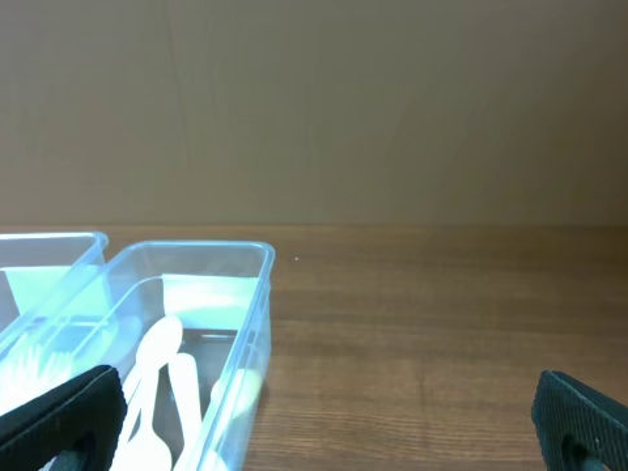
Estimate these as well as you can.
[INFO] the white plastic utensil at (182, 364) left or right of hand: left
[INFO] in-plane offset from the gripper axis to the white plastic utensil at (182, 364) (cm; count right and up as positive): [-12.1, -17.1]
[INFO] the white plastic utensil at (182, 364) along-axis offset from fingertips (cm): 19.9
